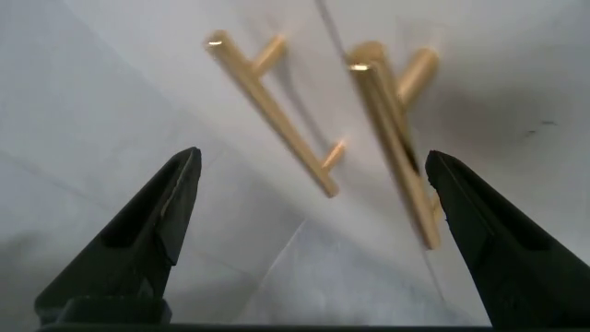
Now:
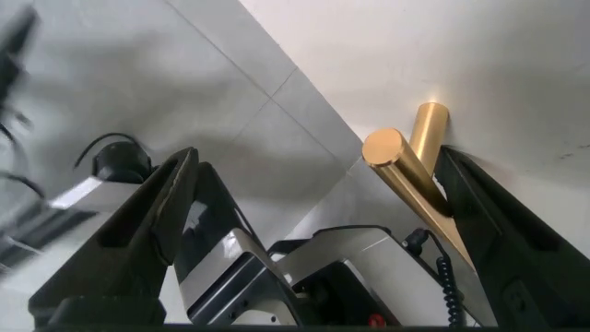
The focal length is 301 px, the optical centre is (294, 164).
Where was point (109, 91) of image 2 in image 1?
out of view
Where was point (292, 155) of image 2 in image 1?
[186, 292]
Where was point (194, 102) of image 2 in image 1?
[38, 268]
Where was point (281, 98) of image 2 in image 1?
hidden
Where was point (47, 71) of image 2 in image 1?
out of view
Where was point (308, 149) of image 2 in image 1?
[204, 281]
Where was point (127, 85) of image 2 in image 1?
out of view
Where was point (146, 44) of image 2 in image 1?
out of view
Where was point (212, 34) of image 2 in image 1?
[59, 190]
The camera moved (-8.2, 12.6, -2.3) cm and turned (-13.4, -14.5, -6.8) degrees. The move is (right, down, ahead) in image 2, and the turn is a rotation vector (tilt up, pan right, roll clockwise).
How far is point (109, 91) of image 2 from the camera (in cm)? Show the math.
In image 1: out of view, so can't triangulate
Estimated depth: about 53.3 cm
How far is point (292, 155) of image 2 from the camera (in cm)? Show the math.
In image 1: (186, 292)
Lens distortion: small
With the camera's turn undone = (186, 292) rotated by (13.4, 14.5, 6.8) degrees = (262, 203)
Shift in y = 203 - 155 = 48 px
Pixels from centre = 203 - 164 = 39 px
Depth = (focal length * move down - pixels from centre * move ahead) / shift = (301 * 12.6 - 39 * (-2.3)) / 48 = (3792.6 - (-89.7)) / 48 = 3882.3 / 48 = 80.9 cm
